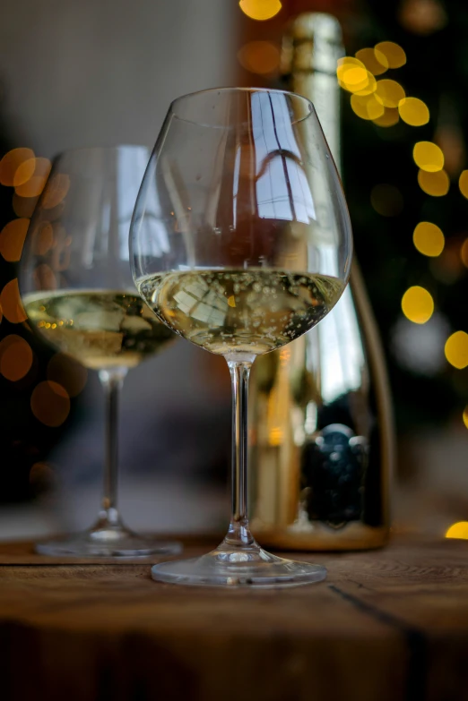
### i need the depth for the glass rim at (240, 89)
Use a full sentence.
The glass rim at (240, 89) lies at roughly 570mm from the camera.

### Out of the wine glass foot at (238, 569) and the champagne bottle, which is closer in? Use a full sentence.
Between the wine glass foot at (238, 569) and the champagne bottle, the one closer to the camera is the wine glass foot.

### How far away does the glass stem at (240, 457) sit from the point where this was shot? Use a full sentence.
The range from the camera to the glass stem at (240, 457) is 567mm.

### Give me the direct distance from the white wine at (239, 305) to the wine glass foot at (238, 569). Use a full sentence.
The white wine at (239, 305) and the wine glass foot at (238, 569) sit about 116mm from each other.

### depth of the white wine at (239, 305)
Use a full sentence.
Along the camera's viewing axis, the white wine at (239, 305) is 553mm out.

